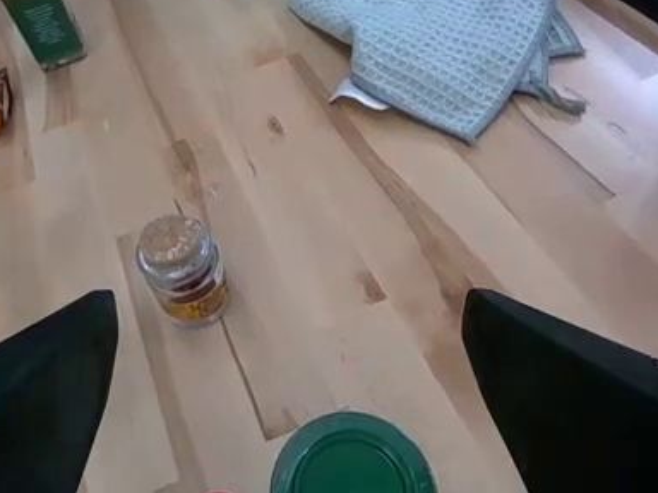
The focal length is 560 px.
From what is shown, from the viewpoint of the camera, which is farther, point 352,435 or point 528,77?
point 528,77

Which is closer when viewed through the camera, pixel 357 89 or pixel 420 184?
pixel 420 184

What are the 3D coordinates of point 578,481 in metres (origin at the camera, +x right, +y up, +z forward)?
(0.034, -0.032, 0.083)

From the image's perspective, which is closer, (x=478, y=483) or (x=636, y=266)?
(x=478, y=483)

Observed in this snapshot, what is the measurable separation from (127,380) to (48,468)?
0.746 ft

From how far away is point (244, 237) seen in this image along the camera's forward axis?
1.102 ft

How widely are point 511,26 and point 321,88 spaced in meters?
0.135

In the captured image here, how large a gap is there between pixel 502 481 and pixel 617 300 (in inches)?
4.43

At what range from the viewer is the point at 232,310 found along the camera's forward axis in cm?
30.8

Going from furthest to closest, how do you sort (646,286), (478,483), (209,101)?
(209,101) → (646,286) → (478,483)

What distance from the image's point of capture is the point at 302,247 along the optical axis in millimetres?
329

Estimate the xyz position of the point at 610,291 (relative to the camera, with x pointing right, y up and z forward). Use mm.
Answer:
(142, -23, 305)

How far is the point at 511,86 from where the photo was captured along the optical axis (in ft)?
1.243

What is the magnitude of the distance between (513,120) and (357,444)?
0.280 metres

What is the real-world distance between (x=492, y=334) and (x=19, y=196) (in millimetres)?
366

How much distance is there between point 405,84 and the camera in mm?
377

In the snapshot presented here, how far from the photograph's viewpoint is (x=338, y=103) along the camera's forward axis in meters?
0.398

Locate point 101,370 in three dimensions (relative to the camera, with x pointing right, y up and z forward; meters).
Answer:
(-0.039, -0.022, 0.092)

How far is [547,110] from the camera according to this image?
38.0cm

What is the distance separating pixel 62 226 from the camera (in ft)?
1.142

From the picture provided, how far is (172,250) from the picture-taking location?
10.25 inches

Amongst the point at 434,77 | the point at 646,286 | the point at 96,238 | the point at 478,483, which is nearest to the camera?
the point at 478,483

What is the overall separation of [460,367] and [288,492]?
0.152 m
